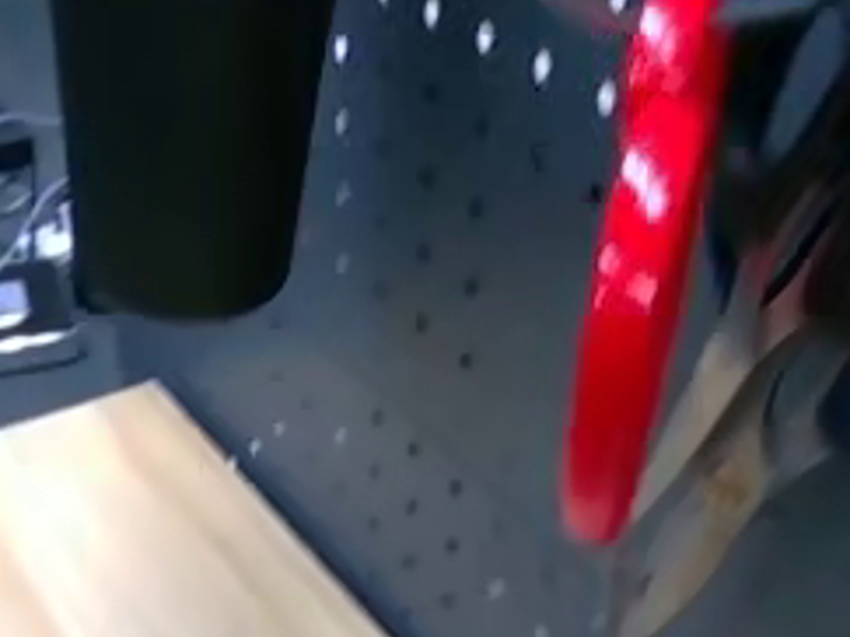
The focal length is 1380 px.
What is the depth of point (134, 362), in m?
0.682
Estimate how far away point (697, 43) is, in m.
0.187
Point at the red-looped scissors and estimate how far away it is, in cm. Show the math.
Location: (680, 43)
Edge pixels: (603, 240), (689, 255)
Apparent size = sqrt((689 - 603)^2 + (255 - 240)^2) = 87 px
Real size ≈ 1.2 cm
Depth = focal length * real size / apparent size = 1380 * 1.2 / 87 = 19.0 cm
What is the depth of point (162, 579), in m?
0.540
